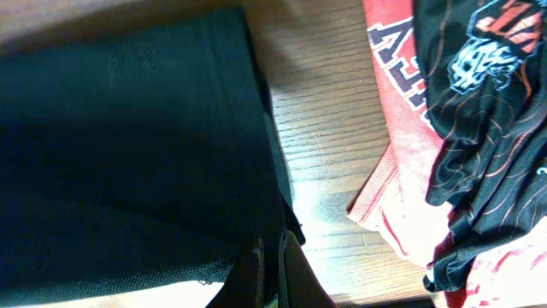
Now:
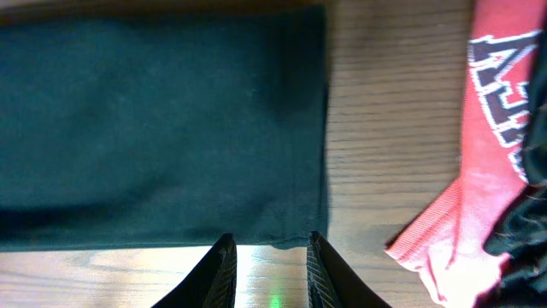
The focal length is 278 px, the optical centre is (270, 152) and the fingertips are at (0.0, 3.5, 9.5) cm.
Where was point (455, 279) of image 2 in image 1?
[412, 232]
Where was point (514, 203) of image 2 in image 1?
[438, 157]
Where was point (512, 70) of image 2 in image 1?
[403, 48]
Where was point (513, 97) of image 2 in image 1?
[410, 69]
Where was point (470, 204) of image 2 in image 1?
[404, 163]
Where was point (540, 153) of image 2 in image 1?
[440, 111]
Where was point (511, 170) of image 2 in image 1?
[426, 129]
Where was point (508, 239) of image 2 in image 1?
[442, 189]
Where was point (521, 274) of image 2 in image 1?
[463, 220]
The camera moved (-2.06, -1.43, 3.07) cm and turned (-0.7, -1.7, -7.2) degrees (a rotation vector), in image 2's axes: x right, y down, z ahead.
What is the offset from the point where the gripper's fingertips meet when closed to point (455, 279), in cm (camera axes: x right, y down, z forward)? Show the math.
Match in image 1: (412, 232)
Lens distortion: small
Corrected for the turn = (412, 232) rotated by (0.7, 1.7, 7.2) degrees = (411, 247)
Shift in x = 411 - 455 = -44 px
Pixels from centre = 411 - 270 = 141 px
Depth = (focal length * move right - pixels from centre * move ahead) / shift = (278 * (-2.06) - 141 * 3.07) / (-44) = (-572.68 - 432.87) / (-44) = -1005.55 / (-44) = 22.9 cm
Right of the camera ≈ 15.4 cm
Down from the camera ≈ 10.6 cm
Offset = (right, down, depth) - fingertips = (15.4, 10.6, 22.9) - (0.0, 3.5, 9.5) = (15.4, 7.1, 13.4) cm
If I closed now, would that point be between the fingertips? no
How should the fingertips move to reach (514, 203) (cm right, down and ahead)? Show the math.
Match in image 1: (438, 157)
Lens distortion: small
Corrected for the turn = (438, 157) rotated by (0.7, 1.7, 7.2) degrees = (448, 176)
Shift in x = 448 - 514 = -66 px
Pixels from centre = 448 - 270 = 178 px
Depth = (focal length * move right - pixels from centre * move ahead) / shift = (278 * (-2.06) - 178 * 3.07) / (-66) = (-572.68 - 546.46) / (-66) = -1119.14 / (-66) = 17.0 cm
Right of the camera ≈ 15.1 cm
Down from the camera ≈ 3.1 cm
Offset = (right, down, depth) - fingertips = (15.1, 3.1, 17.0) - (0.0, 3.5, 9.5) = (15.1, -0.4, 7.5) cm
If I closed now, would that point be between the fingertips? no
